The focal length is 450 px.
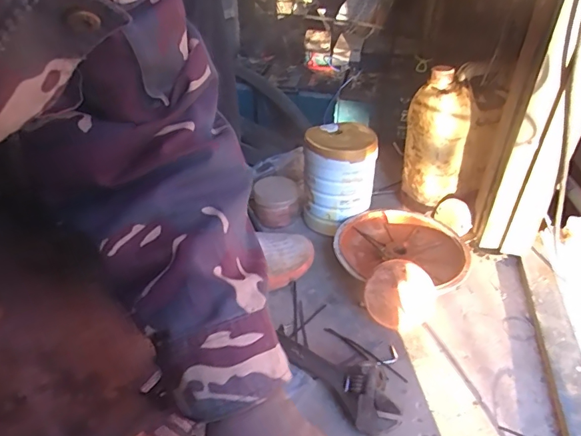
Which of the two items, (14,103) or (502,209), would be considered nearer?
(14,103)

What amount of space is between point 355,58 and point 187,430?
953mm

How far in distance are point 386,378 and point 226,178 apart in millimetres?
382

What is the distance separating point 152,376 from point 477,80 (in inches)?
26.56

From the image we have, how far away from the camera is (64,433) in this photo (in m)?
0.546

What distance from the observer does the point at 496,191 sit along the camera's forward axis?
2.355ft

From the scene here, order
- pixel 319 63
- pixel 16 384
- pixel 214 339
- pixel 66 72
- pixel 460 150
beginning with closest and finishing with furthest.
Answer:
1. pixel 66 72
2. pixel 214 339
3. pixel 16 384
4. pixel 460 150
5. pixel 319 63

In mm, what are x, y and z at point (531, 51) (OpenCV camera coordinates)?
(321, -222, 582)

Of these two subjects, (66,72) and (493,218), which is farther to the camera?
(493,218)

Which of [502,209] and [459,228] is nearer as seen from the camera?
[502,209]

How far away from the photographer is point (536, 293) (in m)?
0.694

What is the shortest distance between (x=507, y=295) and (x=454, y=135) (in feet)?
0.932

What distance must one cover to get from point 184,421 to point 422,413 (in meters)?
0.287

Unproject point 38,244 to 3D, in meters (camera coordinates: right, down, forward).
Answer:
(-0.441, 0.046, 0.810)

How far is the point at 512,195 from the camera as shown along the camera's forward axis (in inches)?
27.35

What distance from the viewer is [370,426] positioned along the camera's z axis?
52.6 cm

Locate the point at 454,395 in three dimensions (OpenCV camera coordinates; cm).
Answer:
(21.3, 23.0, 57.4)

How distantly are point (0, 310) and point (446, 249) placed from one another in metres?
0.690

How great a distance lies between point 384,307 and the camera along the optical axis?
0.646 metres

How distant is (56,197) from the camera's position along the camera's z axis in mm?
367

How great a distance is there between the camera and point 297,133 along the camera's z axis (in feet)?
3.434

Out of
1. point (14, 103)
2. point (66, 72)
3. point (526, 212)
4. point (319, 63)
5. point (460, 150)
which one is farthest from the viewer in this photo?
point (319, 63)

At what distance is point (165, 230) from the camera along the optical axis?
334 millimetres
